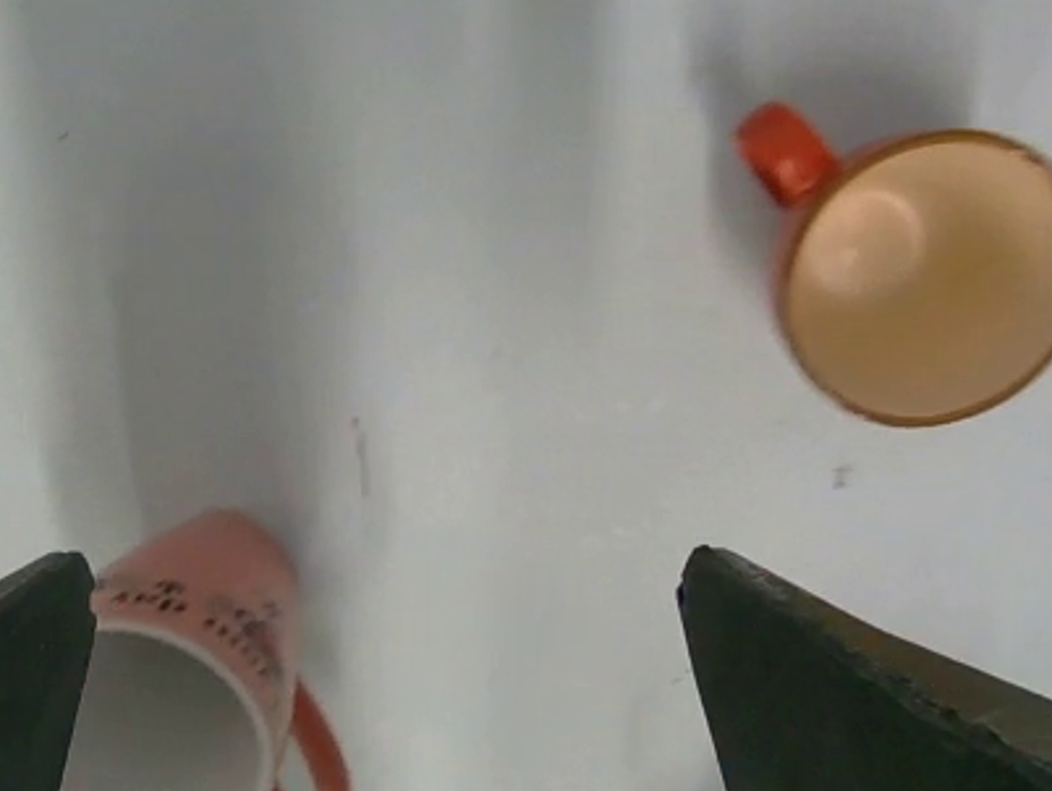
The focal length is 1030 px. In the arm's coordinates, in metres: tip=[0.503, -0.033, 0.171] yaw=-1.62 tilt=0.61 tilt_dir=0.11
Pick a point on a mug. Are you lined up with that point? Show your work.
Mug: at (932, 284)
Going straight down, the gripper lands at: (449, 358)
Error right in the picture ≈ 0.122 m
Error up in the picture ≈ 0.024 m
Picture right, in the arm's axes = (cos(yaw), sin(yaw)) = (cos(-1.62), sin(-1.62)) = (-0.049, -0.999)
Picture up, in the arm's axes = (-sin(yaw), cos(yaw)) = (0.999, -0.049)
Move = error right × picture right + error up × picture up = 0.122 × (-0.049, -0.999) + 0.024 × (0.999, -0.049) = (0.018, -0.123) m
New position = tip + move = (0.503, -0.033) + (0.018, -0.123) = (0.521, -0.156) m
Length of the move = √(0.018² + (-0.123)²) = 0.124 m
Lined up (within 0.02 m)? 0.124 ≥ 0.02, so no
